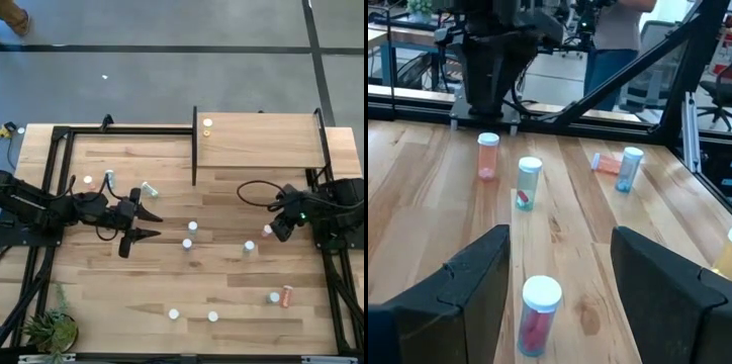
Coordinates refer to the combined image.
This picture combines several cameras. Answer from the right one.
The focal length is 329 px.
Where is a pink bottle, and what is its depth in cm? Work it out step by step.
Pixel: (538, 311)
Edges: (522, 314), (553, 317)
Apparent size = √((553 − 522)² + (317 − 314)²) = 31 px
Physical size ≈ 2.2 cm
Distance from the camera = focal length × physical size / apparent size = 329 × 2.2 / 31 = 23.3 cm
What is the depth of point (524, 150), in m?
0.55
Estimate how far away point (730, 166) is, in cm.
68.0
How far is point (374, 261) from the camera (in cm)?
30.1
